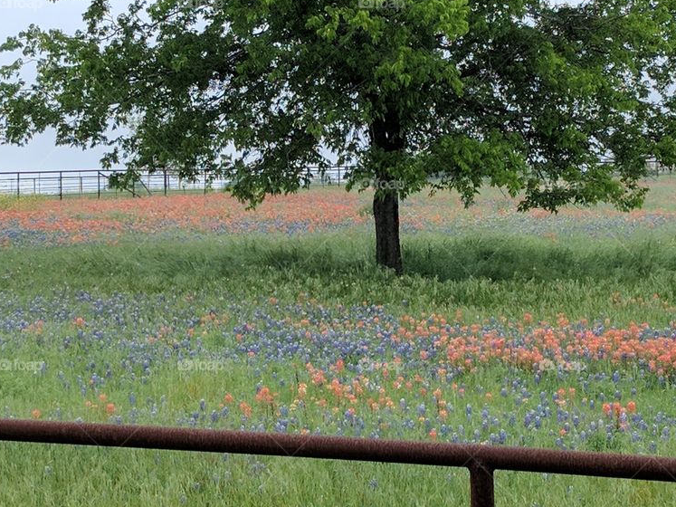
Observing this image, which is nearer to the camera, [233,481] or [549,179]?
[233,481]

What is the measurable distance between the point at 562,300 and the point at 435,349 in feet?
15.0

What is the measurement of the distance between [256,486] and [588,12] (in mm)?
15043

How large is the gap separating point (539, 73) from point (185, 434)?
15.2m

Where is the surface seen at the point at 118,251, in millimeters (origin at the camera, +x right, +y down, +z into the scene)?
(-5382, -57, 22600)

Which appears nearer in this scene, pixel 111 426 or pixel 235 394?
pixel 111 426

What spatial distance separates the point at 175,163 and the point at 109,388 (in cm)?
996

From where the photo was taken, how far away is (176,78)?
730 inches

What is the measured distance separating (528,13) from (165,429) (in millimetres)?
16483

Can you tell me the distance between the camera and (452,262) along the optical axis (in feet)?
65.3

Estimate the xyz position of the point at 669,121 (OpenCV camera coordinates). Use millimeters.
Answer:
(7105, -2824, 19424)

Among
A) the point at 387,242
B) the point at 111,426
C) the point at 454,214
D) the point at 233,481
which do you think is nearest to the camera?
the point at 111,426

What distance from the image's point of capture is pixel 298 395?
884 cm

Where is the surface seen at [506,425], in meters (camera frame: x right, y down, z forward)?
(1.39, 1.42, 7.57)

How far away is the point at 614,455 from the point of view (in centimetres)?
264

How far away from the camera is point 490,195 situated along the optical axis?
47.4 meters

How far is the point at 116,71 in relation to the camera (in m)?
18.7

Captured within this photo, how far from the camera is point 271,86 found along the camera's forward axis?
1826cm

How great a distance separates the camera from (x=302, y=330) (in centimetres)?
1203

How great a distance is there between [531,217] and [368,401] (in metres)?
25.6

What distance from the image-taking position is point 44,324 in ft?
42.0

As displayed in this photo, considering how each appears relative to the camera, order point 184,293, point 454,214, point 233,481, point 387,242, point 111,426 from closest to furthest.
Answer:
point 111,426
point 233,481
point 184,293
point 387,242
point 454,214

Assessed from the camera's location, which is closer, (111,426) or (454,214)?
(111,426)
